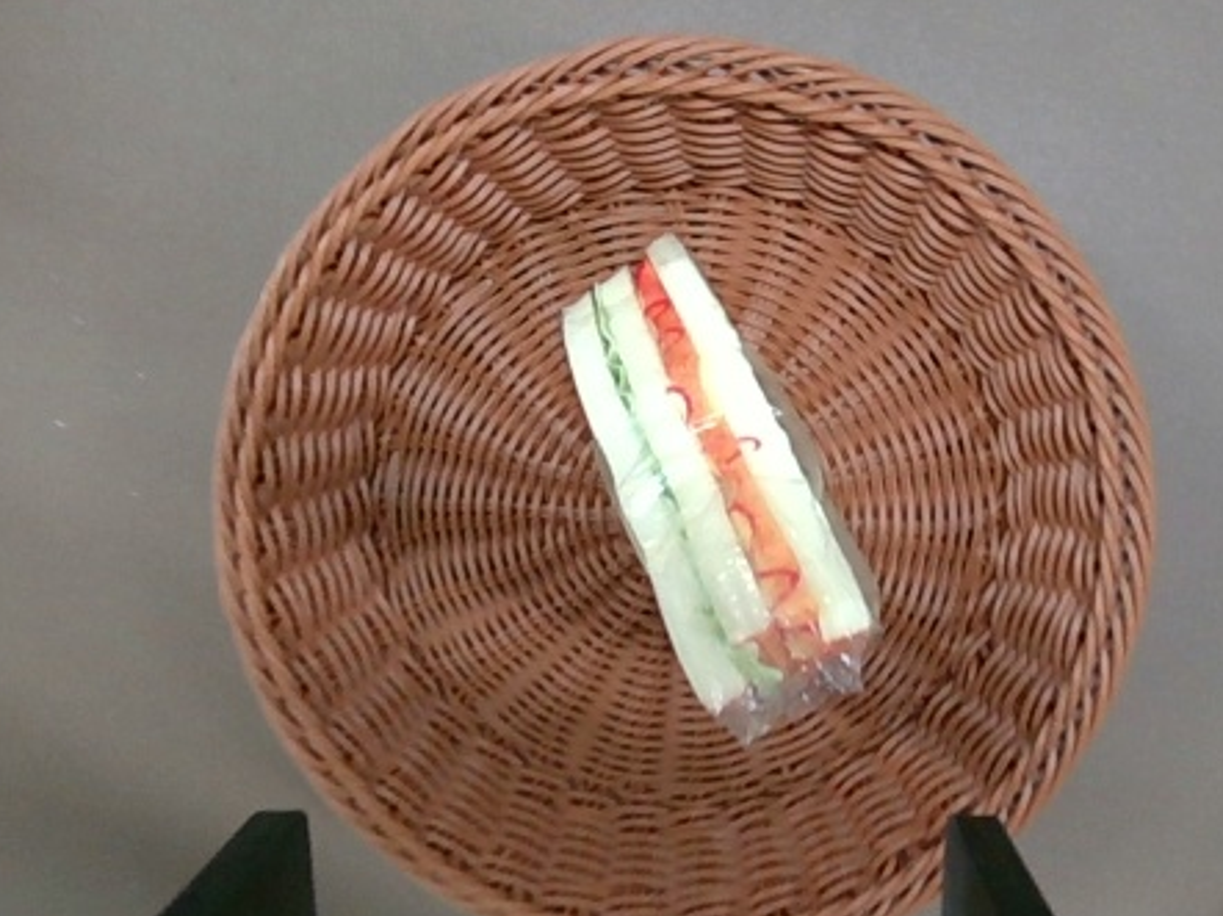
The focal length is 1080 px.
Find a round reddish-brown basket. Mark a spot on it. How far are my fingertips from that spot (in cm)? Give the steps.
Where the fingertips would meet: at (636, 831), depth ≈ 16.3 cm
Round reddish-brown basket: at (435, 585), depth ≈ 38.1 cm
Ahead = object depth - fingertip depth = 38.1 - 16.3 = 21.8 cm
Right of the fingertips ≈ -8.7 cm
Down from the fingertips ≈ -1.8 cm
Straight-line distance = √(ahead² + right² + down²) = √(21.8² + (-8.7)² + (-1.8)²) = 23.5 cm
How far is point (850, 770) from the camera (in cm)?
38.0
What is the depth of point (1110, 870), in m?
0.400
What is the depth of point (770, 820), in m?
0.379
